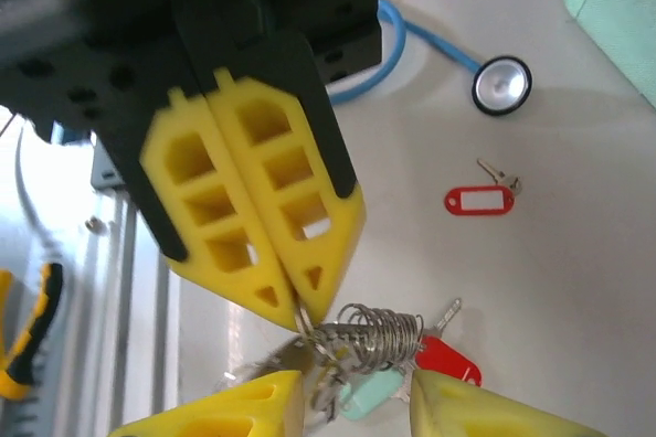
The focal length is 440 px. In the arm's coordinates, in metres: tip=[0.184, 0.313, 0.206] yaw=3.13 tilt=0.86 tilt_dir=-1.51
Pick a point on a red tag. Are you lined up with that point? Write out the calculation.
Red tag: pixel (447, 361)
Where the gripper would land if it went straight down: (380, 407)
Error right in the image ≈ 0.044 m
Error up in the image ≈ 0.028 m
Image right, in the arm's axes = (cos(yaw), sin(yaw)) = (cos(3.13), sin(3.13)) = (-1.000, 0.012)
Image up, in the arm's axes = (-sin(yaw), cos(yaw)) = (-0.012, -1.000)
Move = error right × image right + error up × image up = 0.044 × (-1.000, 0.012) + 0.028 × (-0.012, -1.000) = (-0.044, -0.027) m
Goal = tip + move = (0.184, 0.313) + (-0.044, -0.027) = (0.140, 0.286) m
Length of the move = √((-0.044)² + (-0.027)²) = 0.052 m
Lined up (within 0.02 m)? 0.052 ≥ 0.02, so no
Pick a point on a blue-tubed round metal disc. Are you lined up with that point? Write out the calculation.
Blue-tubed round metal disc: pixel (503, 85)
Where the gripper would land if it went straight down: (380, 407)
Error right in the image ≈ 0.100 m
Error up in the image ≈ 0.234 m
Image right, in the arm's axes = (cos(yaw), sin(yaw)) = (cos(3.13), sin(3.13)) = (-1.000, 0.012)
Image up, in the arm's axes = (-sin(yaw), cos(yaw)) = (-0.012, -1.000)
Move = error right × image right + error up × image up = 0.100 × (-1.000, 0.012) + 0.234 × (-0.012, -1.000) = (-0.103, -0.233) m
Goal = tip + move = (0.184, 0.313) + (-0.103, -0.233) = (0.081, 0.080) m
Length of the move = √((-0.103)² + (-0.233)²) = 0.255 m
Lined up (within 0.02 m)? 0.255 ≥ 0.02, so no
